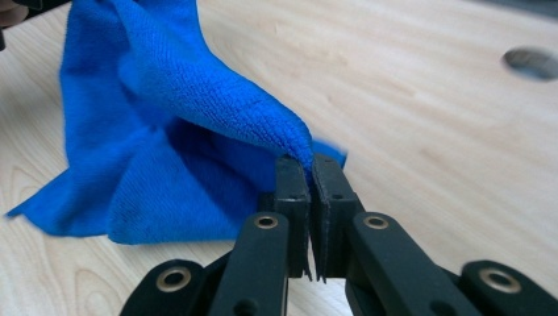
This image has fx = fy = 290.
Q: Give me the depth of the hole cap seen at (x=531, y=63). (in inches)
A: 10.5 in.
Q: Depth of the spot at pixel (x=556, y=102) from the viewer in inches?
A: Roughly 9.2 in from the viewpoint.
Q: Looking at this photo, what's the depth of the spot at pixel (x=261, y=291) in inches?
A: 2.0 in, roughly.
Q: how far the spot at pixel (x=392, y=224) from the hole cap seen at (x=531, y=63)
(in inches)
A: That's roughly 12.0 in.
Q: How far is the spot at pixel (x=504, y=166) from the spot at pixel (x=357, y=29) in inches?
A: Approximately 8.1 in.
